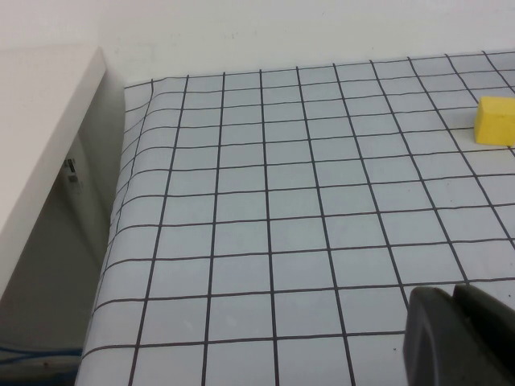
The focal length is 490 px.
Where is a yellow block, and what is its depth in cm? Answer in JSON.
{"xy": [493, 120], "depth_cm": 52.5}
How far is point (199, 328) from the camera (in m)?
0.372
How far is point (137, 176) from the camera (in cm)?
52.7
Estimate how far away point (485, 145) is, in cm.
54.1
